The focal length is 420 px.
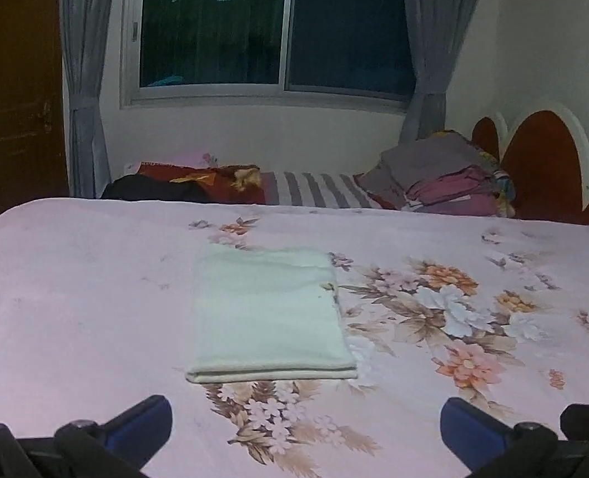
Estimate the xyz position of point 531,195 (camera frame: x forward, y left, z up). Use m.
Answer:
(1.669, -1.075, 0.236)

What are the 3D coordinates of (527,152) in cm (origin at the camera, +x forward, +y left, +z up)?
(170.0, -107.8, 44.5)

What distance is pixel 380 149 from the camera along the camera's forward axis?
2.28 m

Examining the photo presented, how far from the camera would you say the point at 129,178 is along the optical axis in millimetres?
1398

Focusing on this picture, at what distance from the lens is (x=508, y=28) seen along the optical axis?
1.88 meters

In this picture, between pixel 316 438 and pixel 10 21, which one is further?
pixel 10 21

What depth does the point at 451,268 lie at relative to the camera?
68.5 cm

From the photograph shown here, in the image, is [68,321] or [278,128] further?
[278,128]

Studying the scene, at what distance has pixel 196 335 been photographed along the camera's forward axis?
431 millimetres

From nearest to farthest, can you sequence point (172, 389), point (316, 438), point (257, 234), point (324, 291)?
point (316, 438)
point (172, 389)
point (324, 291)
point (257, 234)

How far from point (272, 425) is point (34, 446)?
30.0cm

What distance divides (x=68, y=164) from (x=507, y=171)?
2.28 metres

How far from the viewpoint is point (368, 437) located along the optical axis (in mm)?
339

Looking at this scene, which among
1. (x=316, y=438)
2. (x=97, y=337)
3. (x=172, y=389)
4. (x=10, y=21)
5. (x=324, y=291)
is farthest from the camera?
(x=10, y=21)

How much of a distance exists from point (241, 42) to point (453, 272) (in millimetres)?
1852

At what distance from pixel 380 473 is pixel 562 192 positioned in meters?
1.62

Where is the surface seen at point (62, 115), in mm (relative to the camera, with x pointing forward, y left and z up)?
(1890, 1224, 702)

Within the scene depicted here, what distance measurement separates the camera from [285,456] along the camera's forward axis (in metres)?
0.31

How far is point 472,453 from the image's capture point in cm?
9.8

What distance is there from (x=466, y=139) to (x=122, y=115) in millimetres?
1820

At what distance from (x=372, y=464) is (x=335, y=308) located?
0.670 ft

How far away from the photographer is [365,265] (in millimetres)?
671

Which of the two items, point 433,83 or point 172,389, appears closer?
point 172,389
